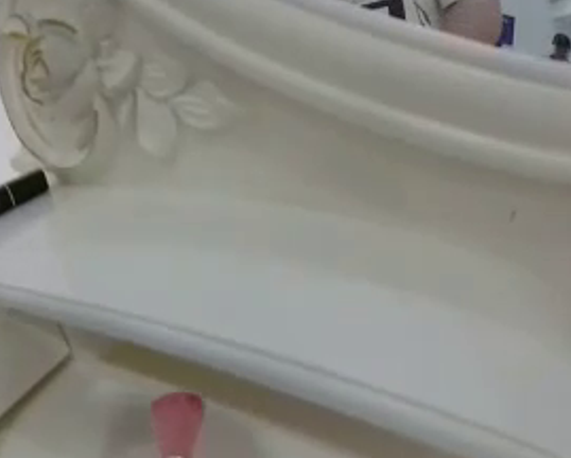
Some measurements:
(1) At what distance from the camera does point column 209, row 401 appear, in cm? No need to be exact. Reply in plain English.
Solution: Close to 17 cm.
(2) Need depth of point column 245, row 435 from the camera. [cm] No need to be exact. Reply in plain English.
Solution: 15 cm from the camera.
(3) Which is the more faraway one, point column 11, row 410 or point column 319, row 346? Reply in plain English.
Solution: point column 11, row 410
